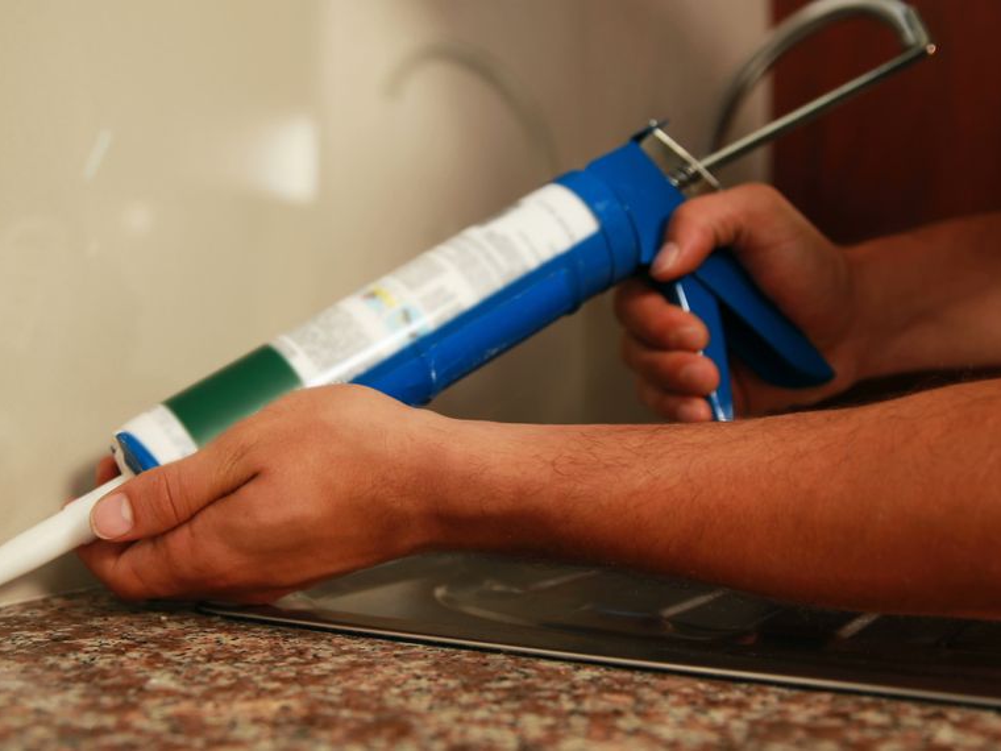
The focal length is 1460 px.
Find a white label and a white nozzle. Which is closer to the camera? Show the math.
White label: pixel (436, 286), depth ≈ 57.8 cm
White nozzle: pixel (7, 560), depth ≈ 51.9 cm
Depths: 51.9 < 57.8
Closer to the camera: white nozzle
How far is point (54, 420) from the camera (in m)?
0.57
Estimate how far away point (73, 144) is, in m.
0.57
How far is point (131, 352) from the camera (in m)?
0.60
